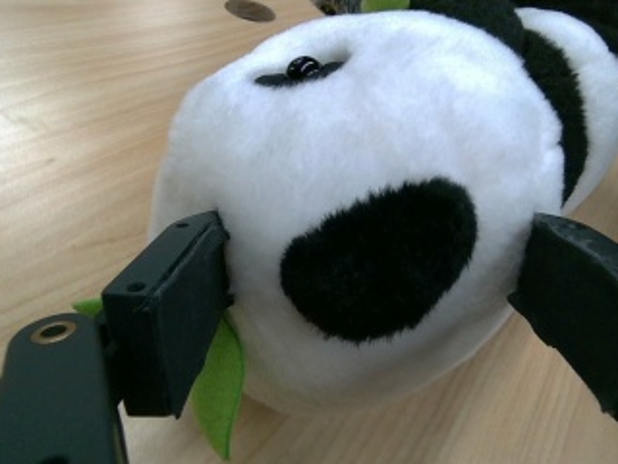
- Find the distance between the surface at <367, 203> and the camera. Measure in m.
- Roughly 0.101 meters from the viewpoint.
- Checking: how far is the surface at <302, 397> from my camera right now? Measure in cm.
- It's about 12.3 centimeters away.
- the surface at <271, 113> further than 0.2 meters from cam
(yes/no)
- No
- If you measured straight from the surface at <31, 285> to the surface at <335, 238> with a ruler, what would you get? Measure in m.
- 0.140 meters
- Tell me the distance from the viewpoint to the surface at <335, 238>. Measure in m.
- Approximately 0.103 meters.
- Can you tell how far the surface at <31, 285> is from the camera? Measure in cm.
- It's roughly 17.5 centimeters from the lens.
